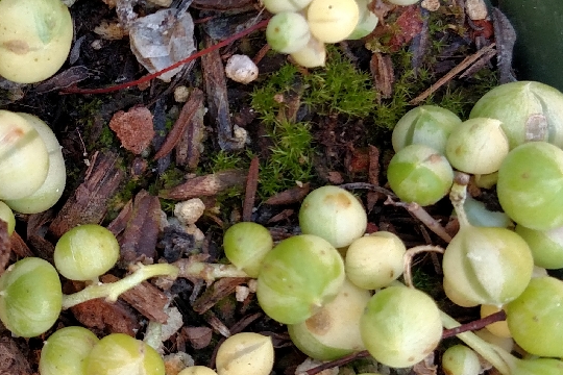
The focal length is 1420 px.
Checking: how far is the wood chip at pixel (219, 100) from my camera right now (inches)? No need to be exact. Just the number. 8
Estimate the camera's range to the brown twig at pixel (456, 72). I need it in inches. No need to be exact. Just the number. 8
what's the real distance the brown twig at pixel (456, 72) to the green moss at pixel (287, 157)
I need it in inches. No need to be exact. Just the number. 1
